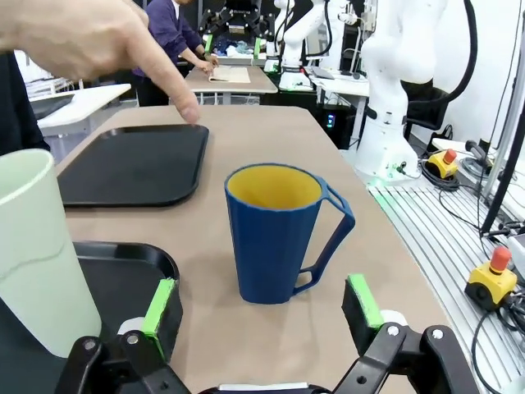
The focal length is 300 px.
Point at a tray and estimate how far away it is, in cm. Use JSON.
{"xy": [143, 166], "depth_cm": 50.8}
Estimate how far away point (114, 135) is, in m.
0.646
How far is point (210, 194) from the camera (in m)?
0.441
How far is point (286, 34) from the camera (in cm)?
164.6
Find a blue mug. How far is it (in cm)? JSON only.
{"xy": [277, 249], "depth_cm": 22.7}
